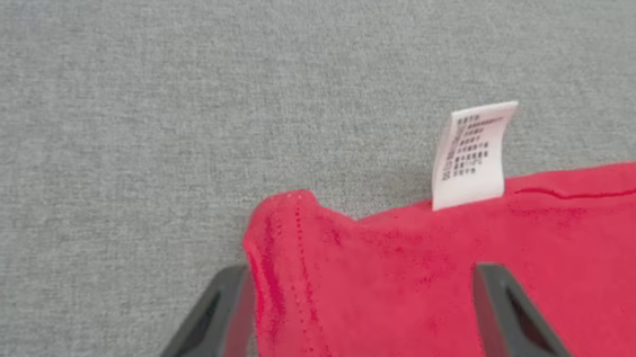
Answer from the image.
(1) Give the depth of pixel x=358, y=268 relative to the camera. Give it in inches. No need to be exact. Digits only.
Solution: 6
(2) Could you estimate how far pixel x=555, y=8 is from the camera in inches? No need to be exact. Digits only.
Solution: 11
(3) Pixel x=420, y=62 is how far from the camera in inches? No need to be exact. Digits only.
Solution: 9
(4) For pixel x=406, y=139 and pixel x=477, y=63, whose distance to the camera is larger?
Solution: pixel x=477, y=63
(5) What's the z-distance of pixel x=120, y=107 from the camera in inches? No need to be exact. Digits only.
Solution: 8
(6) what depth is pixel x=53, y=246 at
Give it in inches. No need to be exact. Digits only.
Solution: 6
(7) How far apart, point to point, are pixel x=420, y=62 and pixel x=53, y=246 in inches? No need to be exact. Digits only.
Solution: 6
